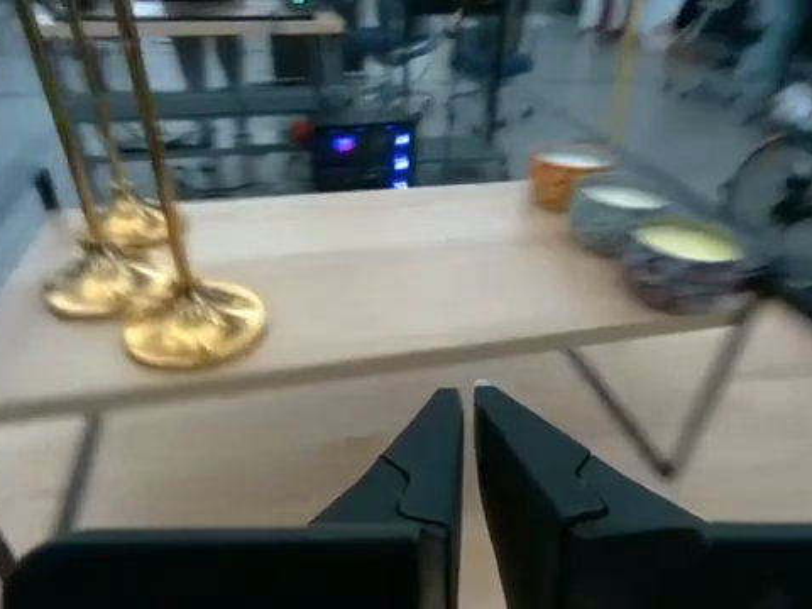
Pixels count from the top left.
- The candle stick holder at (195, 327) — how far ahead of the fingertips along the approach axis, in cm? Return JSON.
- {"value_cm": 15.2}
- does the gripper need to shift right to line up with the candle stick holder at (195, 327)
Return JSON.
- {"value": false}
